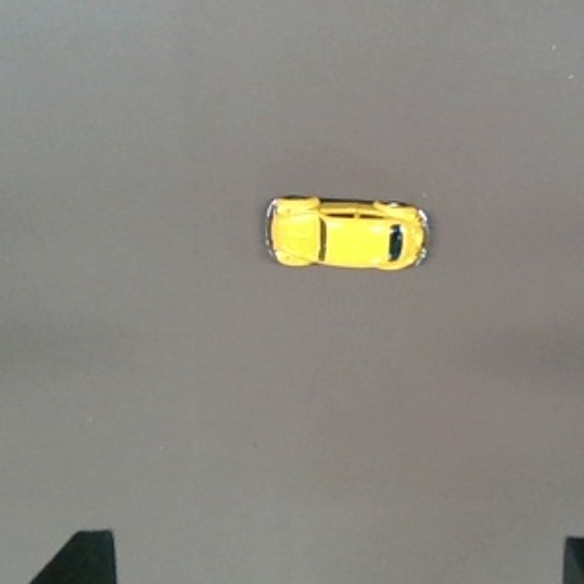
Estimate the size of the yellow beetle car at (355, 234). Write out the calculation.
Real size ≈ 11.0 cm
Edges: (265, 229), (426, 238)
Apparent size = √((426 − 265)² + (238 − 229)²) = 161 px
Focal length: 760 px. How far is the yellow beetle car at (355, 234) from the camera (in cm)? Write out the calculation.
Distance = focal length × real size ÷ apparent size = 760 × 11.0 ÷ 161 = 51.9 cm
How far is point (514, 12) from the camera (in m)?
0.497
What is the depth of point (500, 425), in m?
0.587
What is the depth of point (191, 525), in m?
0.612
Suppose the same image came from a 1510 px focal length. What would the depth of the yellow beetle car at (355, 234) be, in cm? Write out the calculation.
Distance = focal length × real size ÷ apparent size = 1510 × 11.0 ÷ 161 = 103.2 cm
